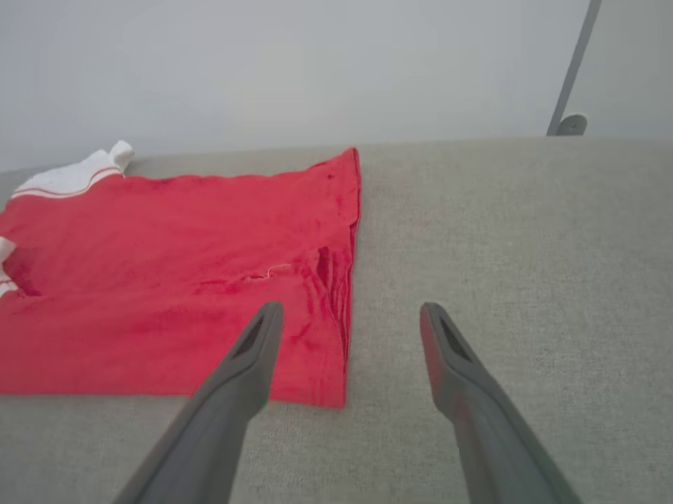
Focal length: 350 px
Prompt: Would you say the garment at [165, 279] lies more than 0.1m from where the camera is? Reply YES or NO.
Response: YES

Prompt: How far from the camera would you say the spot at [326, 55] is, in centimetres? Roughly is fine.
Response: Approximately 48cm

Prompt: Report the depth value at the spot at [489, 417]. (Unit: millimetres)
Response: Approximately 69mm

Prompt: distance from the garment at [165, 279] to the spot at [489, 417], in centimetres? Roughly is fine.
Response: Approximately 28cm

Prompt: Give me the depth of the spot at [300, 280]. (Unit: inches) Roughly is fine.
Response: Approximately 10in

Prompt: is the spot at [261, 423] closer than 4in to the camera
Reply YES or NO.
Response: NO

